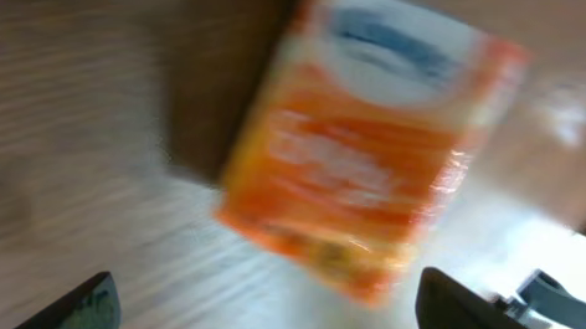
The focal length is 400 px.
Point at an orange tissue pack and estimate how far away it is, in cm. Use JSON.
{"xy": [391, 81], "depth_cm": 10.4}
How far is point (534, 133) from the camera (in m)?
0.293
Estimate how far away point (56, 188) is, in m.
0.098
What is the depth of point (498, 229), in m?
0.353
